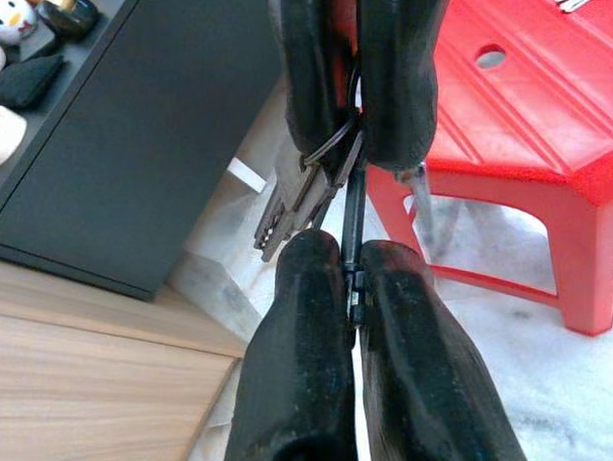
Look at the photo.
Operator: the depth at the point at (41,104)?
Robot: 63.9 cm
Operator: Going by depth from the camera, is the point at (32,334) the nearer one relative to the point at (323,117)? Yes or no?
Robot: No
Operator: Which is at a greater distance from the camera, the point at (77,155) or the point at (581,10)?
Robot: The point at (77,155)
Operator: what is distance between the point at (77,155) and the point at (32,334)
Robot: 28.7 cm
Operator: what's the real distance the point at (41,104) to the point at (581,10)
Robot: 71.6 cm
